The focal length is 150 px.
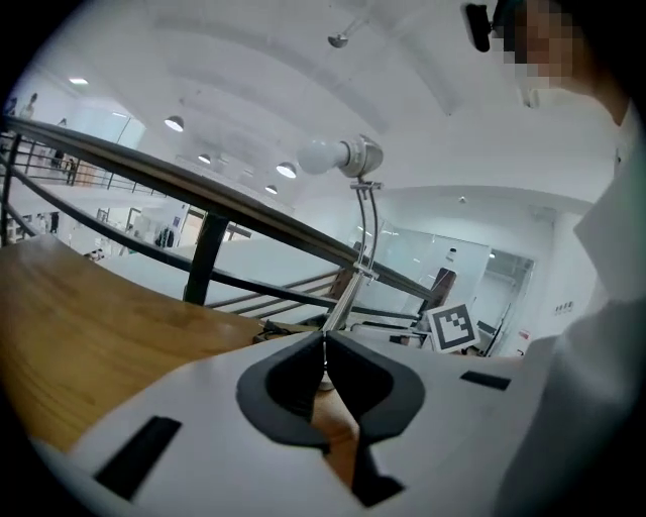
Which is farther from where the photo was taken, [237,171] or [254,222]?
[237,171]

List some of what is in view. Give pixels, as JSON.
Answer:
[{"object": "white ceiling", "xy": [252, 61]}]

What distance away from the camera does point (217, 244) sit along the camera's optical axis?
0.37 metres

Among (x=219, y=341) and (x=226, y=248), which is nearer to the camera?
(x=219, y=341)

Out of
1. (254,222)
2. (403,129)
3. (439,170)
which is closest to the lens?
(254,222)

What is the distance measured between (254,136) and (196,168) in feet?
10.37

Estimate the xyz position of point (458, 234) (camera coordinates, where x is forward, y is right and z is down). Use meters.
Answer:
(2.579, 2.859, -0.528)

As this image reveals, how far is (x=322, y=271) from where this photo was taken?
2.24 meters

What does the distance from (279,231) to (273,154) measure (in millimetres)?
5358

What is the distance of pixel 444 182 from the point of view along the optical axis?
131.6cm

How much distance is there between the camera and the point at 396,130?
214.3 centimetres

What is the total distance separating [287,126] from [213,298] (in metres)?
4.08

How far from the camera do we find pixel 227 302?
5.703 ft

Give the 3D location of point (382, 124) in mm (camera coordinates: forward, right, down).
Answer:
(2238, 1119, -2581)

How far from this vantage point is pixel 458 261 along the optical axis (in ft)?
8.16

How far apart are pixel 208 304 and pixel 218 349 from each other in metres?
1.94

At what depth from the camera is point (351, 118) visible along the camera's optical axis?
235.3 cm

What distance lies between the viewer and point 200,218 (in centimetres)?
575.1
